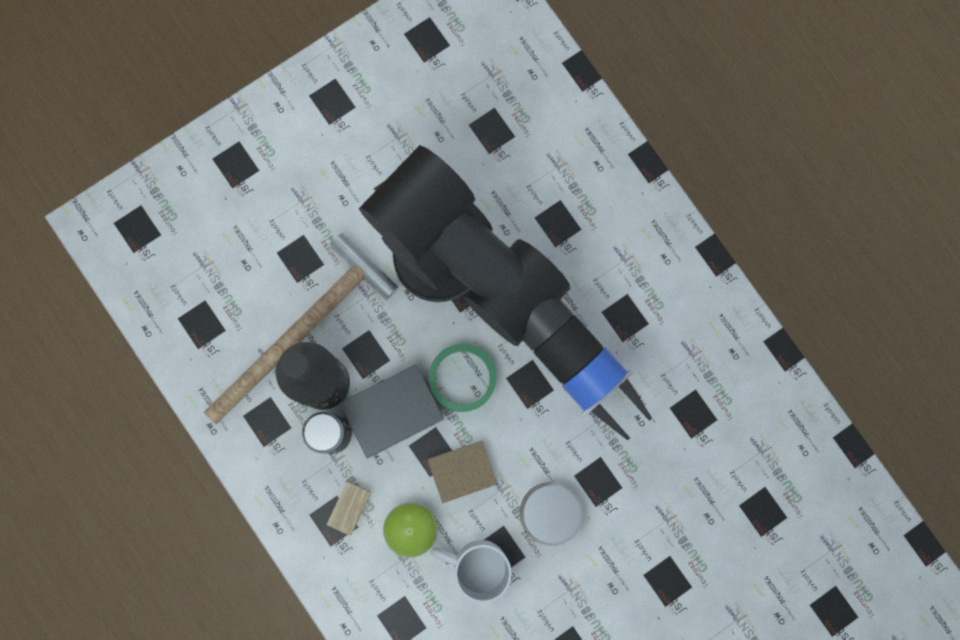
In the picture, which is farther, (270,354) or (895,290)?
(895,290)

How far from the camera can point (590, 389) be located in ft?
4.695

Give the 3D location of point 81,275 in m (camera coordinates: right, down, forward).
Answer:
(-0.894, -0.100, 2.510)

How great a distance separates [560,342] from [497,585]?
35.9 centimetres

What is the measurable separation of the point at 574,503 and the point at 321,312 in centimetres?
43.5

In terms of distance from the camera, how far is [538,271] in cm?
142.6

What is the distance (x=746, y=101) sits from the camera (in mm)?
2609

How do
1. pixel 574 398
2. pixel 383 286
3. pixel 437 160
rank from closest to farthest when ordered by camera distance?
1. pixel 437 160
2. pixel 574 398
3. pixel 383 286

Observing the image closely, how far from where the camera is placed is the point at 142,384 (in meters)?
2.484

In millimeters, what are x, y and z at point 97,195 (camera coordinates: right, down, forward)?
(-542, -176, 1586)

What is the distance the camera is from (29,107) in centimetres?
255.4

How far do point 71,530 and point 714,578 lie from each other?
4.960 ft

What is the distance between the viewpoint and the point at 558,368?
144.2 centimetres

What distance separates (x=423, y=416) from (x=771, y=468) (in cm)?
49.4

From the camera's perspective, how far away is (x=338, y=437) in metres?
1.422

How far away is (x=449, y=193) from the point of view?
1.309m

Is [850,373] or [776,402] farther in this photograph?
[850,373]

